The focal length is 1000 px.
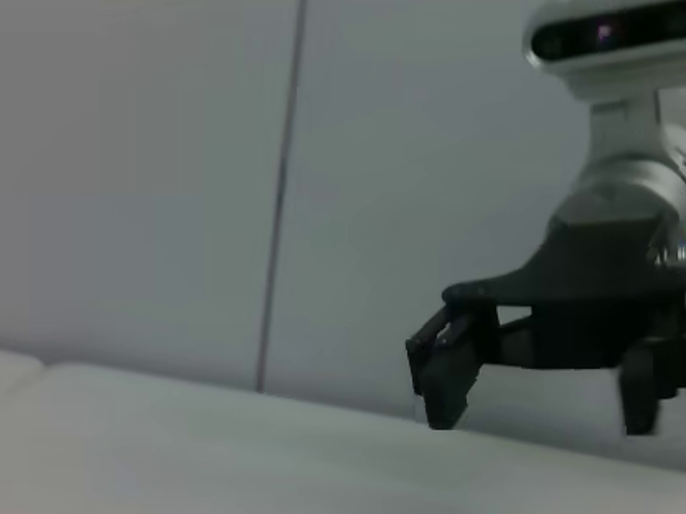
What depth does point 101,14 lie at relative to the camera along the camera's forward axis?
2.725 ft

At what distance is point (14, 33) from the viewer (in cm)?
84.7

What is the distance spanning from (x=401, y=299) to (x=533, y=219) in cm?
12.4

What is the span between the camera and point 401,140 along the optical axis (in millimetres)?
807

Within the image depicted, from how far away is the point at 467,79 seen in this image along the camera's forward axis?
78.8 cm

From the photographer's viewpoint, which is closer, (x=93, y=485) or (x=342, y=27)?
(x=93, y=485)

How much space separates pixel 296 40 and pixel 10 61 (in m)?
0.250

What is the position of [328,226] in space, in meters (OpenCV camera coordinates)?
(-0.012, -0.025, 0.832)

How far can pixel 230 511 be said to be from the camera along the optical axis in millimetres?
642

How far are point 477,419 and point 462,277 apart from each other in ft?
0.402

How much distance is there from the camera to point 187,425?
77.1 centimetres

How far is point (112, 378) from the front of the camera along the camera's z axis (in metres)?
0.859

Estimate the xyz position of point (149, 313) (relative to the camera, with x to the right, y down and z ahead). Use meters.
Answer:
(-0.171, 0.050, 0.878)

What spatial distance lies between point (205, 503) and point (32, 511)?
0.109 m

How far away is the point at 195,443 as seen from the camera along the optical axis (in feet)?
2.431

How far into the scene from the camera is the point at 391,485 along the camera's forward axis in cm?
71.0

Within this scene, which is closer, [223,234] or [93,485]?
[93,485]

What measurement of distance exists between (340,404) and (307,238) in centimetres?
14.7

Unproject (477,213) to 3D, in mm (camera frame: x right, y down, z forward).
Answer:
(107, -35, 807)

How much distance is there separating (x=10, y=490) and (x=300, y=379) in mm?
291
